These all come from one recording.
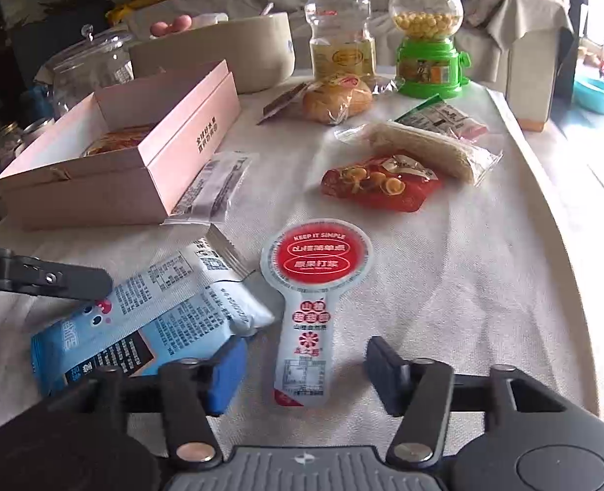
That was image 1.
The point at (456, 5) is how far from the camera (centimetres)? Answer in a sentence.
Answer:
The point at (456, 5) has a depth from the camera of 31.7 cm.
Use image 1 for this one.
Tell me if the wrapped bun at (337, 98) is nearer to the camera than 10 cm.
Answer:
No.
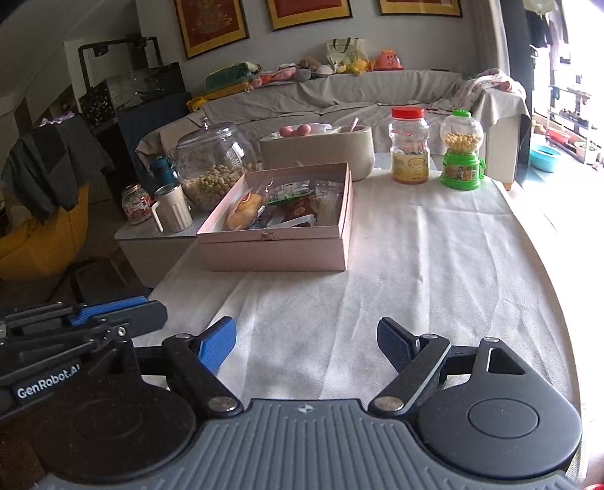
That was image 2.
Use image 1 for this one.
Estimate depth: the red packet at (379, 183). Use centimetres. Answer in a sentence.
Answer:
The distance from the camera to the red packet at (379, 183) is 24.2 cm.
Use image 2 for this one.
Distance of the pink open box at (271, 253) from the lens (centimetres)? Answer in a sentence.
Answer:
The distance between the camera and the pink open box at (271, 253) comes out to 35.8 cm.
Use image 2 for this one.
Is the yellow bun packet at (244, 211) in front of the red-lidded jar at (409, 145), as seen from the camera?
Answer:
Yes.
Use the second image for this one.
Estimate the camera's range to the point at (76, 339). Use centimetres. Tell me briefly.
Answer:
The depth of the point at (76, 339) is 9.5 cm.
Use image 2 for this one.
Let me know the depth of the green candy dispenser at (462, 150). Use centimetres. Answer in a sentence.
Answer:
The depth of the green candy dispenser at (462, 150) is 43.9 cm.
